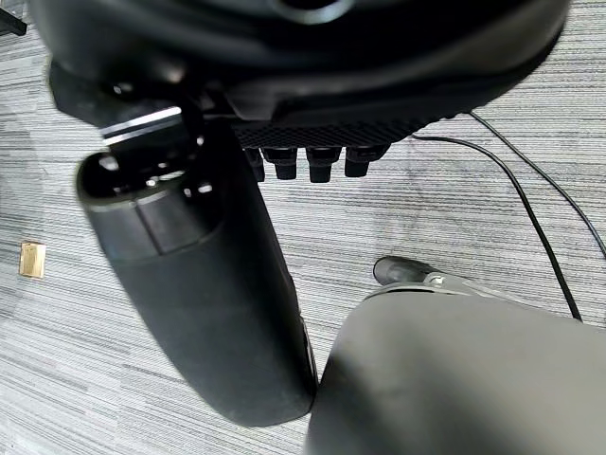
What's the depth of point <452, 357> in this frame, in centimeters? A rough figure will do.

That's 11 cm.

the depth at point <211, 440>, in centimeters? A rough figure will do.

70 cm or so.

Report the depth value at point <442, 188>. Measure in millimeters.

The camera is 579 mm from point <442, 188>.

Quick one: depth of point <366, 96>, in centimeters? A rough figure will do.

Somewhere near 6 cm.

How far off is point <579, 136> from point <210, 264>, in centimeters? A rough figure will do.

approx 72 cm

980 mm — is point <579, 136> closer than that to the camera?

Yes

